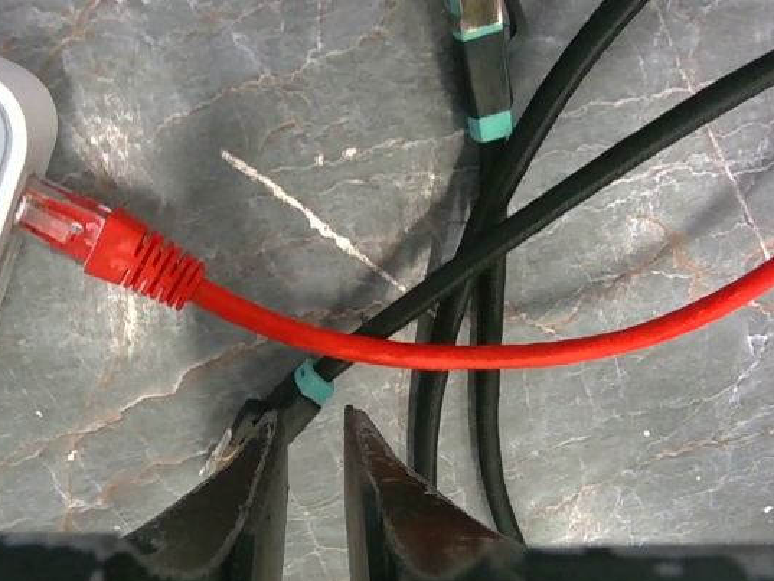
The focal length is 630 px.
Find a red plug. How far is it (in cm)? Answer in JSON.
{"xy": [124, 253], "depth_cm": 11.8}
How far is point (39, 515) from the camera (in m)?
0.169
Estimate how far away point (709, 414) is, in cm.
18.5
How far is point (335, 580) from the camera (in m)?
0.194
